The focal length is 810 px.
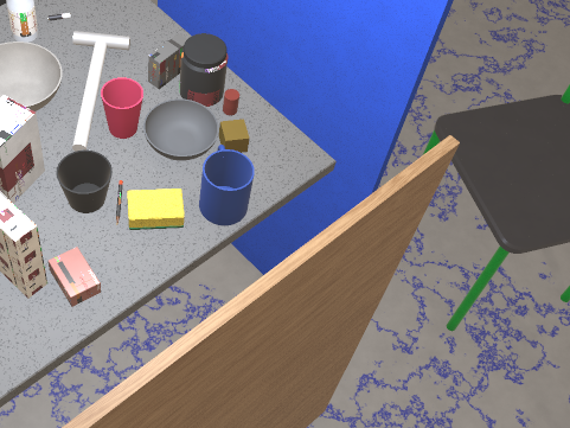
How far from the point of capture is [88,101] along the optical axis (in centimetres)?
147.9

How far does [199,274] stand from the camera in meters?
2.355

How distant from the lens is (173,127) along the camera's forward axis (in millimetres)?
1500

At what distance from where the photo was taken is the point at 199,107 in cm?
149.3

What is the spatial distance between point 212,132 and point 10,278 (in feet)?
1.476

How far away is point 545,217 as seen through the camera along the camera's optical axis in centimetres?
206.5

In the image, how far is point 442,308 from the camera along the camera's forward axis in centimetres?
241.2

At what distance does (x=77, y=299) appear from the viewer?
1258 millimetres

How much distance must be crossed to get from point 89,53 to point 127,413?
83.2cm

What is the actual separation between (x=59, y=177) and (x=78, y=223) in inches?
3.40

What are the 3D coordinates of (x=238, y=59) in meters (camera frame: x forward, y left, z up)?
(1.884, 0.108, 0.357)

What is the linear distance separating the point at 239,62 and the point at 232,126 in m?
0.453

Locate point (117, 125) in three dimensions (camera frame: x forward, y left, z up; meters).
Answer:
(1.435, 0.298, 0.159)

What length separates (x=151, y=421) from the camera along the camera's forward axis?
1.097 m
